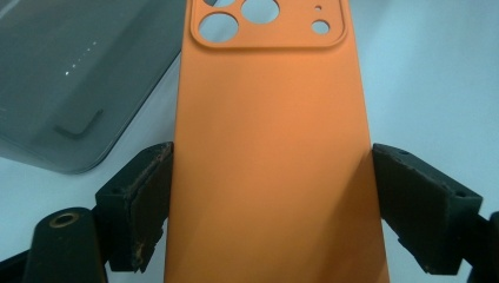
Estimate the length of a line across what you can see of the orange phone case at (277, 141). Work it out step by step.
Real span ≈ 6.6 cm
Endpoints: (175, 141), (368, 141)
Span in pixels = 368 − 175 = 193 px
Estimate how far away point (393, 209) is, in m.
0.078
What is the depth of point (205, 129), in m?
0.088
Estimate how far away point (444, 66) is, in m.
0.185
